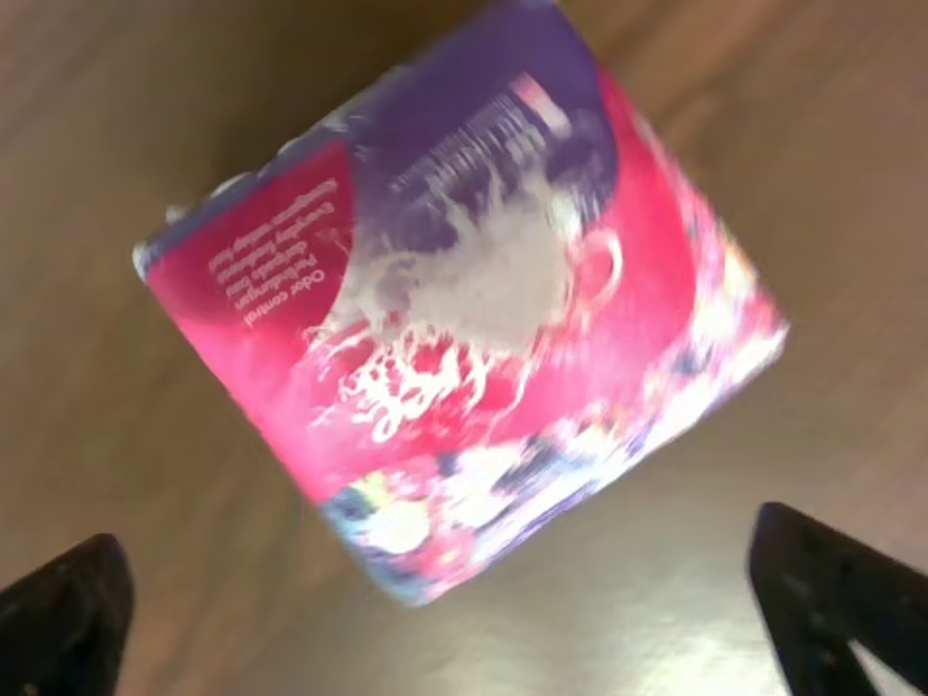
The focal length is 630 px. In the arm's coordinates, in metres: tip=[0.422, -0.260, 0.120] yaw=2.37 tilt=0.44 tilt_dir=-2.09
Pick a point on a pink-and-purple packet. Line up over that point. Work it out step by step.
Pink-and-purple packet: at (463, 298)
Going straight down, the gripper lands at: (444, 504)
Error right in the picture ≈ 0.005 m
Error up in the picture ≈ 0.044 m
Picture right, in the arm's axes = (cos(yaw), sin(yaw)) = (cos(2.37), sin(2.37)) = (-0.717, 0.697)
Picture up, in the arm's axes = (-sin(yaw), cos(yaw)) = (-0.697, -0.717)
Move = error right · picture right + error up · picture up = 0.005 · (-0.717, 0.697) + 0.044 · (-0.697, -0.717) = (-0.034, -0.028) m
Goal = tip + move = (0.422, -0.260) + (-0.034, -0.028) = (0.388, -0.288) m
Length of the move = √((-0.034)² + (-0.028)²) = 0.044 m
Lined up before the move (within 0.02 m)? 0.044 ≥ 0.02, so no
